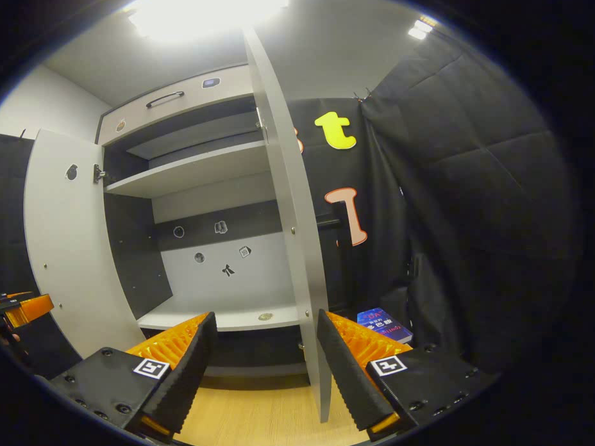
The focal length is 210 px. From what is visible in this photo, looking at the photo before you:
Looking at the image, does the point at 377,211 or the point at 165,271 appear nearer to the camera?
the point at 165,271

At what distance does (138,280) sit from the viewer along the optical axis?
446 mm

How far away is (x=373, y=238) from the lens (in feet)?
3.135

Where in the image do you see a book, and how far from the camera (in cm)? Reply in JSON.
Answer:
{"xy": [385, 323], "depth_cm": 59.7}

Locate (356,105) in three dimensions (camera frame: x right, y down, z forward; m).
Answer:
(0.370, -0.762, 0.981)

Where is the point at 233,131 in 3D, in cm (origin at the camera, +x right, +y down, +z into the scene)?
(-18.0, -31.5, 54.0)

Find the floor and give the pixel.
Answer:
(265, 410)

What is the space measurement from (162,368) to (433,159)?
91.2 cm

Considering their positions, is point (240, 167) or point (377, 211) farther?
point (377, 211)

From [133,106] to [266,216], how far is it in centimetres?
54.8

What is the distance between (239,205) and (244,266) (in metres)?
0.219

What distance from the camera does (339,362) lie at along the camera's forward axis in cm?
8.9

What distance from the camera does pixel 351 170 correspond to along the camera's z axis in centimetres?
94.5

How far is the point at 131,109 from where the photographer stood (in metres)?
0.323

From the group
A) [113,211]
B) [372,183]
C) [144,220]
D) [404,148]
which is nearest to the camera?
[113,211]

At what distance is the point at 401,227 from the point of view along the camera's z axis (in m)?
0.909

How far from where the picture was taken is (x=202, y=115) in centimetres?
39.9

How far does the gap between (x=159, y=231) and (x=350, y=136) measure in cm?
99.2

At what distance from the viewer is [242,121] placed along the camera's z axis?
49.2cm
